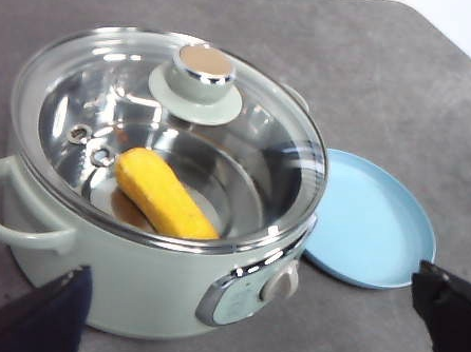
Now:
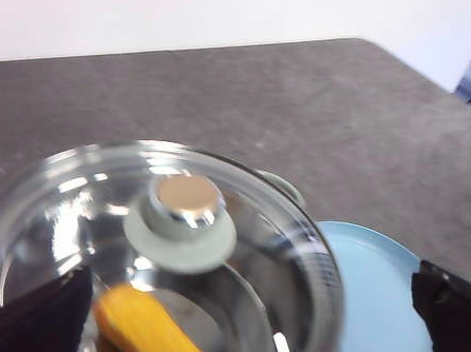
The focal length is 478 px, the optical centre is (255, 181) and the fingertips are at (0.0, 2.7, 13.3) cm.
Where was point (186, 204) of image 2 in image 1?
[203, 68]
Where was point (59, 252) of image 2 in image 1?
[93, 116]
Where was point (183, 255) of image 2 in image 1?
[194, 111]
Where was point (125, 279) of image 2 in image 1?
[142, 145]
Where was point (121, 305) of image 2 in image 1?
[138, 160]
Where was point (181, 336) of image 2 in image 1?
[184, 192]
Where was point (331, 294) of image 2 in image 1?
[316, 177]
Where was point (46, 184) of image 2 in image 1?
[89, 52]
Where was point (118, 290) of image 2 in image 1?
[137, 150]
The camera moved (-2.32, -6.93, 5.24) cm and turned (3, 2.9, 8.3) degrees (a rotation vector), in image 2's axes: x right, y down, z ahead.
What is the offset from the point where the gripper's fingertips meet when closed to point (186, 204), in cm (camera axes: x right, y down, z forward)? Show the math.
Same point in image 1: (203, 68)
Lens distortion: small
With the camera's turn undone = (203, 68) rotated by (-3, -2.9, -8.3) degrees = (165, 104)
Shift in y = 104 - 204 = -100 px
Pixels from centre = 104 - 181 = -77 px
Depth = (focal length * move down - pixels from centre * move ahead) / shift = (478 * (-6.93) - (-77) * 5.24) / (-100) = (-3312.54 - (-403.48)) / (-100) = -2909.06 / (-100) = 29.1 cm
Right of the camera = (x - centre x) * depth / focal length = (186 - 255) * 29.1 / 478 = -4.2 cm
Down from the camera = (y - centre y) * depth / focal length = (204 - 181) * 29.1 / 478 = 1.4 cm
From the fingertips = (right, down, depth) - fingertips = (-4.2, 1.4, 29.1) - (0.0, 2.7, 13.3) = (-4.2, -1.3, 15.8) cm
Between the fingers? no
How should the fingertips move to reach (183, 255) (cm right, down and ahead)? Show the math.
Same point in image 1: (194, 111)
Lens distortion: small
With the camera's turn undone = (194, 111) rotated by (-3, -2.9, -8.3) degrees = (162, 147)
Shift in y = 147 - 255 = -108 px
Pixels from centre = 147 - 181 = -34 px
Depth = (focal length * move down - pixels from centre * move ahead) / shift = (478 * (-6.93) - (-34) * 5.24) / (-108) = (-3312.54 - (-178.16)) / (-108) = -3134.38 / (-108) = 29.0 cm
Right of the camera = (x - centre x) * depth / focal length = (183 - 255) * 29.0 / 478 = -4.4 cm
Down from the camera = (y - centre y) * depth / focal length = (255 - 181) * 29.0 / 478 = 4.5 cm
From the fingertips = (right, down, depth) - fingertips = (-4.4, 4.5, 29.0) - (0.0, 2.7, 13.3) = (-4.4, 1.8, 15.7) cm
Between the fingers? no
